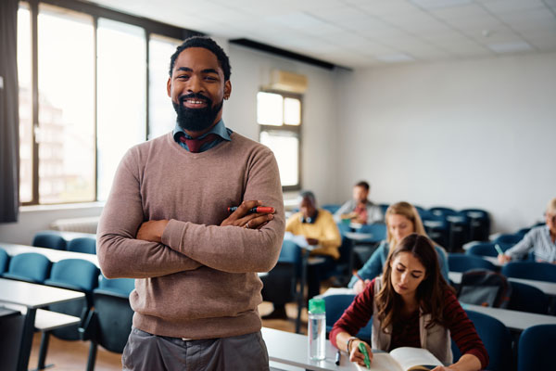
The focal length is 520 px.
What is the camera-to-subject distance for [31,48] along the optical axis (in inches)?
226

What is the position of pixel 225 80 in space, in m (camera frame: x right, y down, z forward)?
(-0.15, -0.29, 1.44)

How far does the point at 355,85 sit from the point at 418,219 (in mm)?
7741

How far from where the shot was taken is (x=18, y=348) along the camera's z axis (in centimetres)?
284

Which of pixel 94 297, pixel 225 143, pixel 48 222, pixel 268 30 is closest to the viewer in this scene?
pixel 225 143

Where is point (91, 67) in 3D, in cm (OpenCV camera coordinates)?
(-230, -145, 636)

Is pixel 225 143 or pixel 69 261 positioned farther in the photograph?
pixel 69 261

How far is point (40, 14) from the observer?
230 inches

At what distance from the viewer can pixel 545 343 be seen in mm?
2275

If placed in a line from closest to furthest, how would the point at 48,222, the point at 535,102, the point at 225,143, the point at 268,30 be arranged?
the point at 225,143 < the point at 48,222 < the point at 268,30 < the point at 535,102

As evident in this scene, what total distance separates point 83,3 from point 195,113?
5.67m

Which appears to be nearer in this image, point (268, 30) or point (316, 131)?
point (268, 30)

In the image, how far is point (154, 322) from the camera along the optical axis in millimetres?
1301

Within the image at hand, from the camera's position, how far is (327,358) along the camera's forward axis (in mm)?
2006

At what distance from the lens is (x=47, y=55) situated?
592cm

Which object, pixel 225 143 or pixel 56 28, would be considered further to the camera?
pixel 56 28

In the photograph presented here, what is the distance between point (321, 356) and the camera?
200cm

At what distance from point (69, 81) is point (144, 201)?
542 cm

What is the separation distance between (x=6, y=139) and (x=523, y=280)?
5002mm

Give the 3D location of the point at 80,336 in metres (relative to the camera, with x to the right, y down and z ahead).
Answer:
(-1.26, 0.96, 3.30)

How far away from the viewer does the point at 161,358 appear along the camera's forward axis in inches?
51.2

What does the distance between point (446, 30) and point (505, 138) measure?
9.40 feet

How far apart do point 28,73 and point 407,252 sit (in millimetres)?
5009
